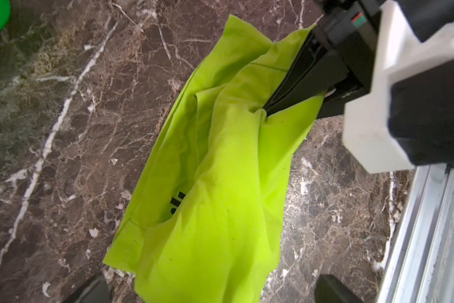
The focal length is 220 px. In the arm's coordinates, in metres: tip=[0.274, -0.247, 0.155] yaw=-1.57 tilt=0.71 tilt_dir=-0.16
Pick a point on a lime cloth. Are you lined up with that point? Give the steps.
Lime cloth: at (201, 256)
Going straight down, the gripper lands at: (208, 270)
Offset right in the image ≈ -0.004 m
Offset up in the image ≈ 0.007 m
Image right, in the arm's axes = (cos(yaw), sin(yaw)) = (cos(-1.57), sin(-1.57)) = (0.001, -1.000)
Image up, in the arm's axes = (-sin(yaw), cos(yaw)) = (1.000, 0.001)
Move = offset right · image right + offset up · image up = -0.004 · (0.001, -1.000) + 0.007 · (1.000, 0.001) = (0.007, 0.004) m
New position = tip + move = (0.274, -0.247) + (0.007, 0.004) = (0.281, -0.243) m
Length of the move = √(0.007² + 0.004²) = 0.008 m
Lined up (within 0.02 m)? 0.008 < 0.02, so yes
